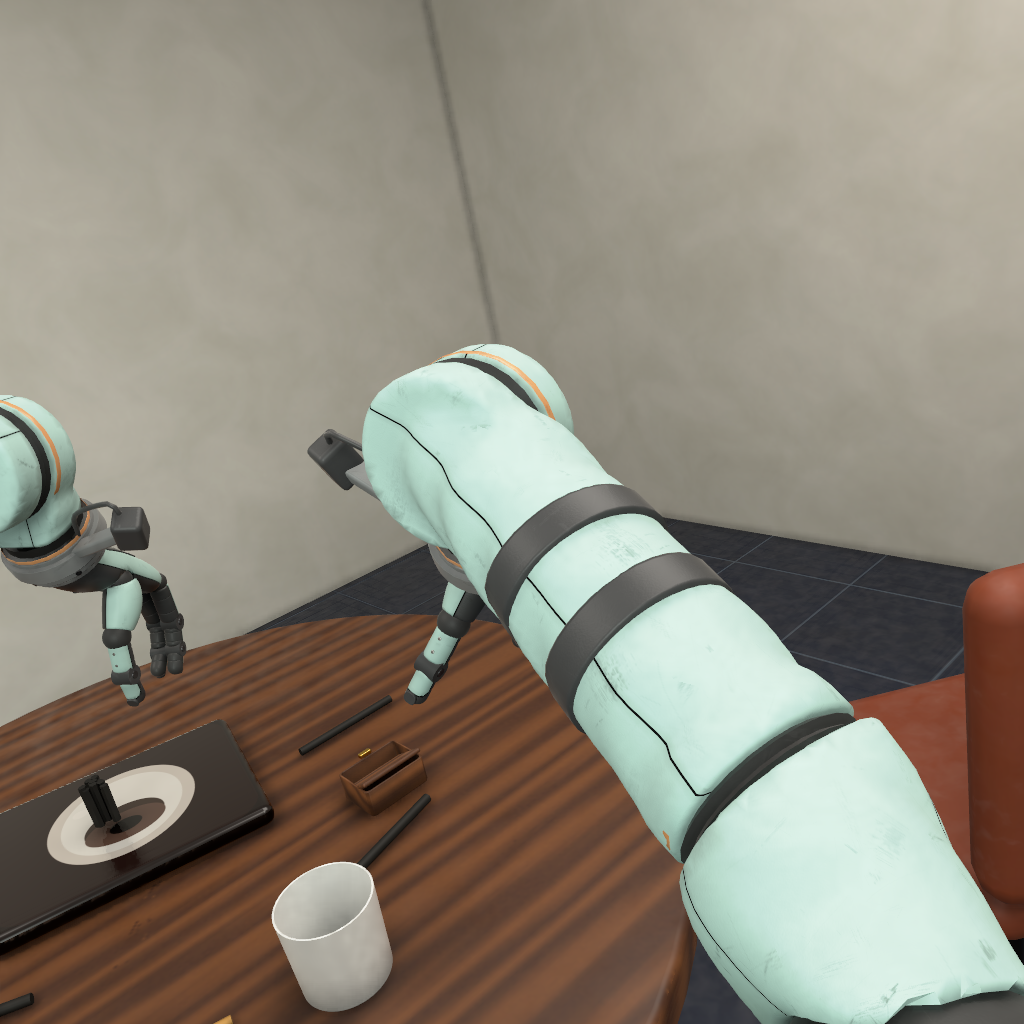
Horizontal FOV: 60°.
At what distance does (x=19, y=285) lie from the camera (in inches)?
112.61

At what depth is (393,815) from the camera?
111.4cm

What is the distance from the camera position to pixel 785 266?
2945 millimetres

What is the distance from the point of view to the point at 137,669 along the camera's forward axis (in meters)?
0.63

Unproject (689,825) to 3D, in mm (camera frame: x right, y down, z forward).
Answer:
(49, 87, 247)

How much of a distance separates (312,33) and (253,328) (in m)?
1.15

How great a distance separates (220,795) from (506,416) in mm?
1011

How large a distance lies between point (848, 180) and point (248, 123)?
212.0 centimetres

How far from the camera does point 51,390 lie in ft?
9.71

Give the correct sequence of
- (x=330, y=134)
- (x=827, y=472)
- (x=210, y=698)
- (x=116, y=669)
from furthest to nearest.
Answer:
(x=330, y=134), (x=827, y=472), (x=210, y=698), (x=116, y=669)

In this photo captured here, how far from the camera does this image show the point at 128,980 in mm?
944

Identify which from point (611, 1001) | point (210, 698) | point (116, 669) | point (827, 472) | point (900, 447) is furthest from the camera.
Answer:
point (827, 472)

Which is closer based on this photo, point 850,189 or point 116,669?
point 116,669

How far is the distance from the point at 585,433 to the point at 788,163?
58.34 inches

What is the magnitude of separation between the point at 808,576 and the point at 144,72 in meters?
2.84

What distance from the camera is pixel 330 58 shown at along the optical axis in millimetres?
3459

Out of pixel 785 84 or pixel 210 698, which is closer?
pixel 210 698

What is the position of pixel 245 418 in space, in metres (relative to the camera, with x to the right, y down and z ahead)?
(-1.025, -0.359, 3.418)

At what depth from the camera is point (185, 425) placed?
3.27 metres

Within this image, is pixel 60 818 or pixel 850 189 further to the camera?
pixel 850 189

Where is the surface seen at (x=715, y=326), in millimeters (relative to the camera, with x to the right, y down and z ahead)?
(741, -676, 3238)

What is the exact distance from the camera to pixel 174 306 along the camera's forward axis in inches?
125.56

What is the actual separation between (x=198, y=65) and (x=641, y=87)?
156.1 centimetres
